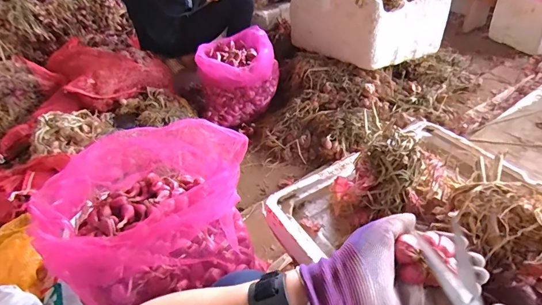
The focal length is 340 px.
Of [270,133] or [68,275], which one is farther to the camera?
[270,133]

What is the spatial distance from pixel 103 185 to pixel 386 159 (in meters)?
0.481

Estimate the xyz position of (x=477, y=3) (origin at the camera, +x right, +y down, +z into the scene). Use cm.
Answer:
(112.9, -81.8, 187.2)

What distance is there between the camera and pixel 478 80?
154.4 cm

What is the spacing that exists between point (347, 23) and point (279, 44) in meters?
0.462

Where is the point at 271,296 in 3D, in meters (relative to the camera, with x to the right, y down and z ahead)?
(0.001, 0.125, 0.296)

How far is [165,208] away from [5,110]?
111.3 centimetres

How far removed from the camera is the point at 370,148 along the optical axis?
0.519 metres

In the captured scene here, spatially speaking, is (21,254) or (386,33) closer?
(21,254)

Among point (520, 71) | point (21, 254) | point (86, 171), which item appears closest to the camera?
point (86, 171)

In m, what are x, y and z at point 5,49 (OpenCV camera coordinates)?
(-1.262, -0.491, 1.625)

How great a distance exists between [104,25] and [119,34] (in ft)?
0.626

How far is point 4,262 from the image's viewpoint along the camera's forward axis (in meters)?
0.791

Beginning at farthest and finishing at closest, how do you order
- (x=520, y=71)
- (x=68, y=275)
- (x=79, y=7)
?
1. (x=79, y=7)
2. (x=520, y=71)
3. (x=68, y=275)

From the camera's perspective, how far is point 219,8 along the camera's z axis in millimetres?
1534

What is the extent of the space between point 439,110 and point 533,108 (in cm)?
35.8

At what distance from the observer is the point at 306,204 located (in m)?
0.586

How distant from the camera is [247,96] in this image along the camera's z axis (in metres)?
1.381

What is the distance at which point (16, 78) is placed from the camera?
1337mm

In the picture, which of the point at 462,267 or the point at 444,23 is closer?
the point at 462,267

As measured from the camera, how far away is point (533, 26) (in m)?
1.663

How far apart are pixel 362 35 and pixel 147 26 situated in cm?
93.6

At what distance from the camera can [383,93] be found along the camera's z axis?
134.2 cm
